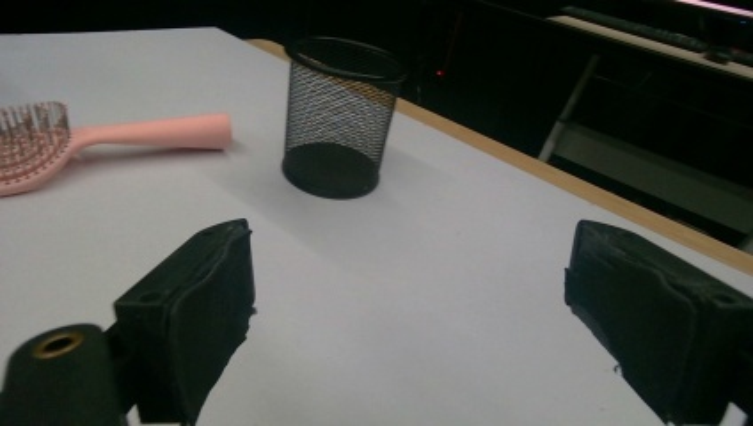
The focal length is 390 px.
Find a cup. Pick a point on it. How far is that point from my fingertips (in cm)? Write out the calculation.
Where the fingertips would meet: pixel (406, 235), depth ≈ 11.2 cm
Cup: pixel (348, 75), depth ≈ 24.1 cm
Ahead = object depth - fingertip depth = 24.1 - 11.2 = 12.9 cm
Right of the fingertips ≈ -2.5 cm
Down from the fingertips ≈ -9.3 cm
Distance = √(ahead² + right² + down²) = √(12.9² + (-2.5)² + (-9.3)²) = 16.1 cm
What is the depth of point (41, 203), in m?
0.234
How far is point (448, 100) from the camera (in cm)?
183.8
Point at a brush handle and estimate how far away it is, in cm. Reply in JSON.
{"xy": [199, 132], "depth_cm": 30.2}
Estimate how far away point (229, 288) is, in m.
0.081
